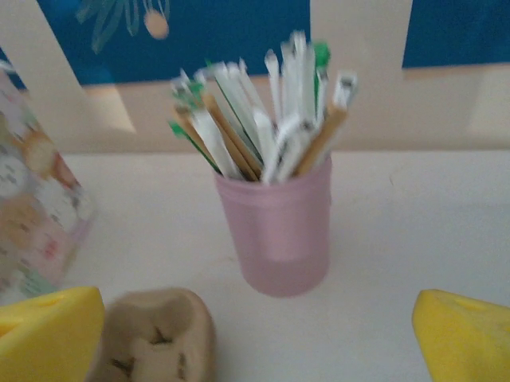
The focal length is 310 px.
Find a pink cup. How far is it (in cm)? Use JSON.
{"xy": [279, 222], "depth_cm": 26.4}
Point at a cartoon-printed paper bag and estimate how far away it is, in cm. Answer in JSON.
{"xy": [46, 210], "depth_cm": 37.5}
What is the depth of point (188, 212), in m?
0.46
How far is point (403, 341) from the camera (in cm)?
28.3
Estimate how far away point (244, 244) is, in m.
0.30
